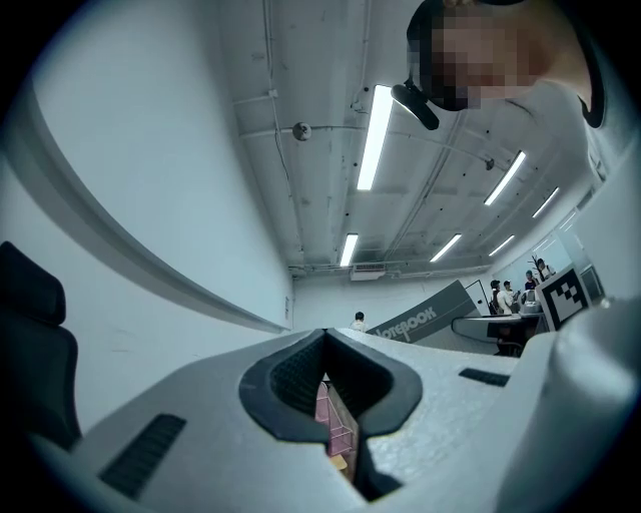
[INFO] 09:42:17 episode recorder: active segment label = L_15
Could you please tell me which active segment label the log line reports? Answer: The active segment label in the log line is L_15.
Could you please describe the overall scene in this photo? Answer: This is a wide, fisheye view of a bright indoor room with white walls, exposed ceiling pipes and long ceiling lights. Dark gripper jaws are in the foreground, and a person wearing dark headgear leans in at the top right. Several other people can be seen in the background.
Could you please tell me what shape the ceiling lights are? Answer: The ceiling lights are long, narrow rectangles.
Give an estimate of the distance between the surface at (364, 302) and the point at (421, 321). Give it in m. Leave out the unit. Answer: 4.72
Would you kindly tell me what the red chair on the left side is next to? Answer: The chair on the left is actually black, not red, and it is next to a white wall.
